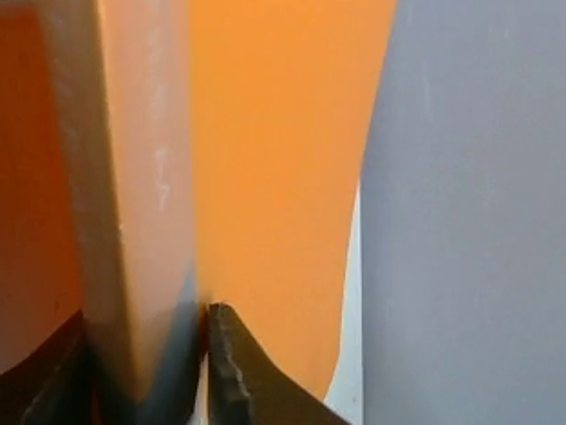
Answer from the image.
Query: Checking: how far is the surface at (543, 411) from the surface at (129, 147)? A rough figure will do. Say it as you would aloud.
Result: forty-four centimetres
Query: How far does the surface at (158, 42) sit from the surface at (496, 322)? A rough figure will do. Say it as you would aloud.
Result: forty centimetres
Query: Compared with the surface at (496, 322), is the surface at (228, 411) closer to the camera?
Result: yes
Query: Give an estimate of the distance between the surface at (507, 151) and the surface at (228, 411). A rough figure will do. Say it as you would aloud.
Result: thirty-six centimetres
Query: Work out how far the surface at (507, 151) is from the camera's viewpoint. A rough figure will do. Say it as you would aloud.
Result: forty-two centimetres
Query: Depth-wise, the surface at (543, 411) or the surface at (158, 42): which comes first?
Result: the surface at (158, 42)
